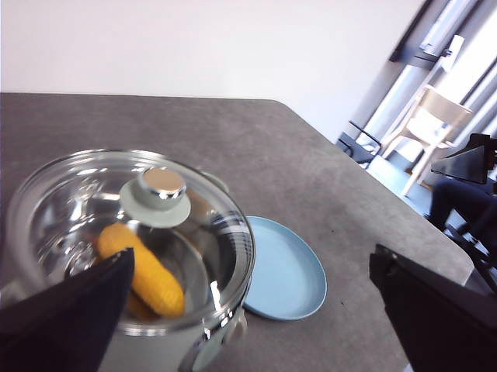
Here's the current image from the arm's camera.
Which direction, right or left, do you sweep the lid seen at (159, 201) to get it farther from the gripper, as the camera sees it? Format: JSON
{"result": "left"}
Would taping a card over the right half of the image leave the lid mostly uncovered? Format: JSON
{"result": "yes"}
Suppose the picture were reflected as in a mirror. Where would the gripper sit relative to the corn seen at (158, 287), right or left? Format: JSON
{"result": "left"}
